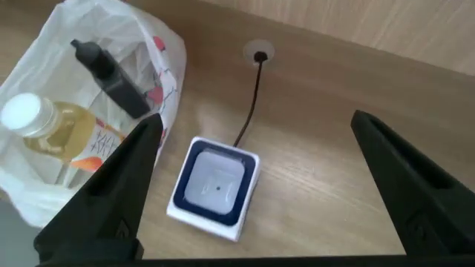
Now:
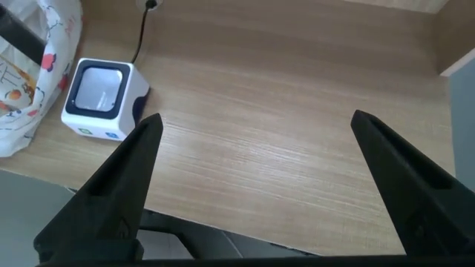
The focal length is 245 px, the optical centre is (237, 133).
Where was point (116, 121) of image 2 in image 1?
[235, 229]
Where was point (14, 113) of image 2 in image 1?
hidden
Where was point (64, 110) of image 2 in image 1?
[172, 202]
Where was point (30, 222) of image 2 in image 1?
hidden
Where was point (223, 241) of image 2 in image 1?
out of view
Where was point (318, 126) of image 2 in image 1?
out of view
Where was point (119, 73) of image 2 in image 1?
[241, 166]
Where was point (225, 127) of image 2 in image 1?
[353, 242]
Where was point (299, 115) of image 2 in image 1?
hidden
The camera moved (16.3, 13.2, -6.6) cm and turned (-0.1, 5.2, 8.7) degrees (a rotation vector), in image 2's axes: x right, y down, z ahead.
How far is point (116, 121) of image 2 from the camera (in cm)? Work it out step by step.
Same point in image 1: (235, 229)
Lens distortion: small
With the camera's turn undone = (235, 229) rotated by (0.1, -5.2, -8.7) degrees = (227, 230)
Parallax in x = 227 − 116 = 111 px
Pixels from centre = 227 − 237 = -10 px
Depth = (focal length × move right − pixels from centre × move ahead) ÷ parallax = (245 × 16.3 − (-10) × (-6.6)) ÷ 111 = (3993.5 − 66) ÷ 111 = 3927.5 ÷ 111 = 35.4 cm
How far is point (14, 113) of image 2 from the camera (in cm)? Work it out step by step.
Same point in image 1: hidden, so can't triangulate
Depth ≈ 34.7 cm
